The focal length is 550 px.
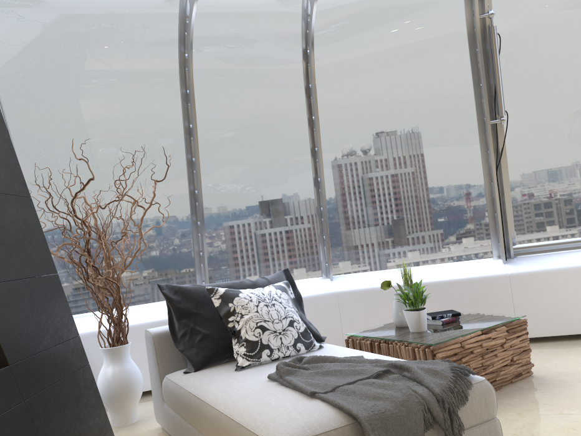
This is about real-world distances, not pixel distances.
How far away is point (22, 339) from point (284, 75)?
132 inches

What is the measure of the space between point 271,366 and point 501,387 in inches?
63.8

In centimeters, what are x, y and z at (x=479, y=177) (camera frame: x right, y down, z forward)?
(177, -38, 519)

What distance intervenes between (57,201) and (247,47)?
2157 mm

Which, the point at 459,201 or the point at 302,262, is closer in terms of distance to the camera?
the point at 459,201

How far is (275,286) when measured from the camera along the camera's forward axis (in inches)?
147

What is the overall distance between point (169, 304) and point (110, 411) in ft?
3.39

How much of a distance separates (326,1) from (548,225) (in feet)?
9.47

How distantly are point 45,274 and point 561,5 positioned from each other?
14.7 ft

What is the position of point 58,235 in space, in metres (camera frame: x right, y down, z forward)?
(-2.04, 0.15, 4.87)

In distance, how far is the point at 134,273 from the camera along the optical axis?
515 cm

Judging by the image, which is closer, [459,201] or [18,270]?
[18,270]

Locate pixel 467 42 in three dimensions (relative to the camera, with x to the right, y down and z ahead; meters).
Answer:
(1.56, -1.55, 4.90)

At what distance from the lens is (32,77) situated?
4.52 metres

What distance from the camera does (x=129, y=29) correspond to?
14.9 ft

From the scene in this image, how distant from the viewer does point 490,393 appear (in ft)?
8.42

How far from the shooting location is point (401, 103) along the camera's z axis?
5.16 m

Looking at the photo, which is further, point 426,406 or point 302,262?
point 302,262

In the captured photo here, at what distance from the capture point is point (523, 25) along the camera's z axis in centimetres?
476

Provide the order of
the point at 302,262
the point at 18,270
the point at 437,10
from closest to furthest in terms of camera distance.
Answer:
the point at 18,270, the point at 437,10, the point at 302,262

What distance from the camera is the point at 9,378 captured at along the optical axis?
261 centimetres

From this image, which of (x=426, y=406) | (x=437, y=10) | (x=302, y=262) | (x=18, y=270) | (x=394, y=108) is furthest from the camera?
(x=302, y=262)

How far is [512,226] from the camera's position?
5.21 metres
